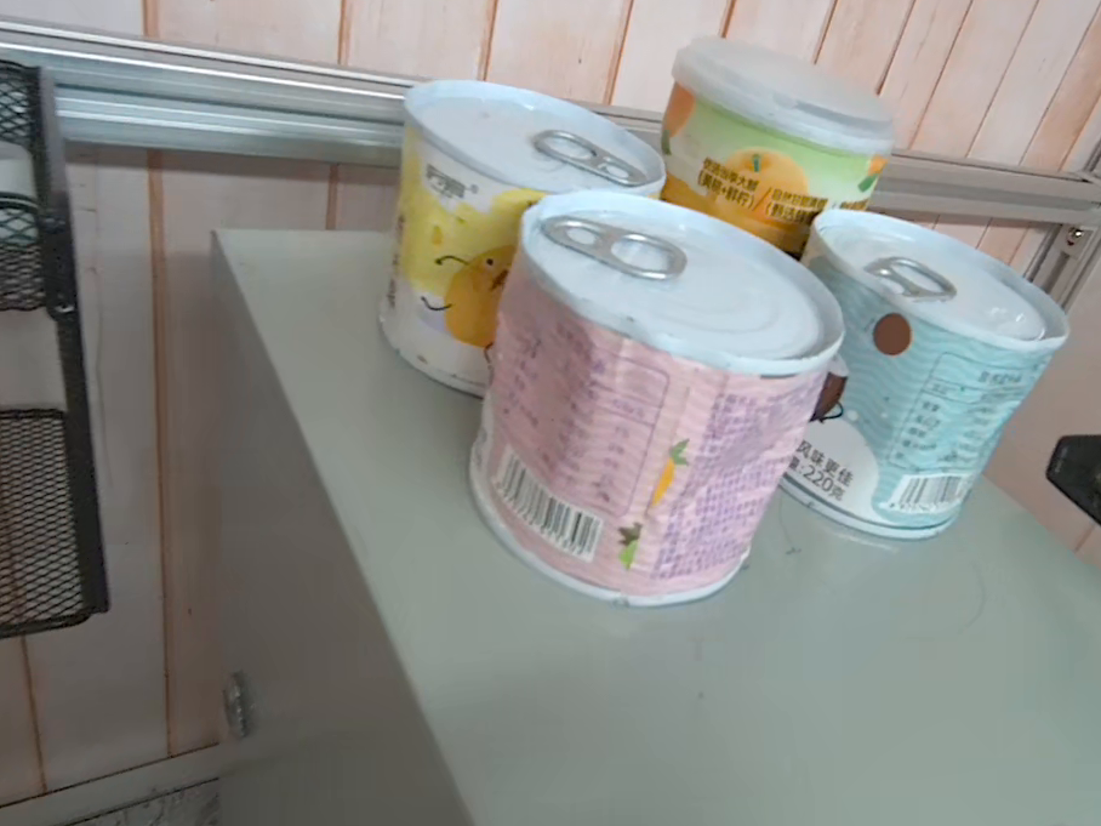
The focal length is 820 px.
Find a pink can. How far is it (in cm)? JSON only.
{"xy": [667, 335], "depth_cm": 15.4}
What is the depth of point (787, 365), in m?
0.16
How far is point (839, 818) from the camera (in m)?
0.16
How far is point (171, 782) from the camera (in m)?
0.48
